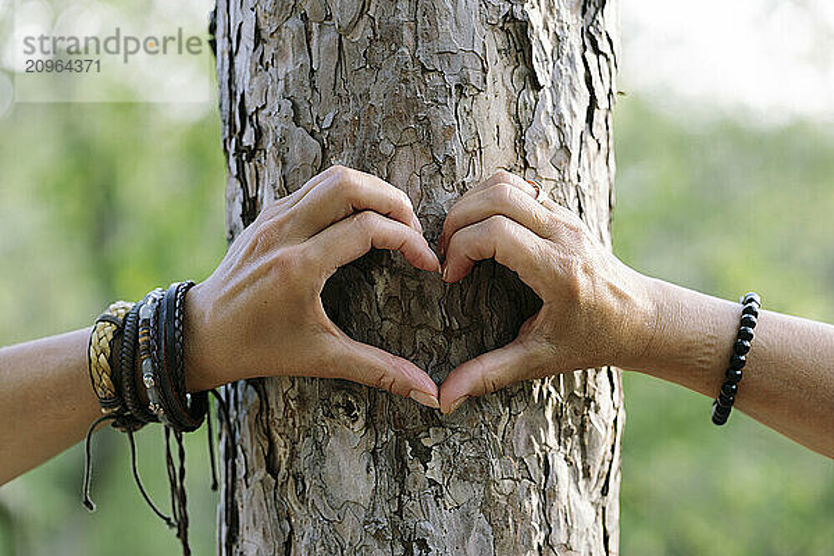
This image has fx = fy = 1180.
<question>Based on this photo, what's the distance between the dark leather bracelet at x=173, y=367 and the braided leather bracelet at x=104, y=353 (m)?</question>
<answer>0.037</answer>
<question>So how far away from us is the black beaded bracelet at x=737, y=357 in this picture (m)?</question>
<answer>0.535</answer>
<question>Let me know the depth of the braided leather bracelet at x=104, y=353. In m, please.</question>
<answer>0.542</answer>
<question>Kindly provide the distance between the black beaded bracelet at x=737, y=357 and pixel x=823, y=382. In m, please.</question>
<answer>0.042</answer>
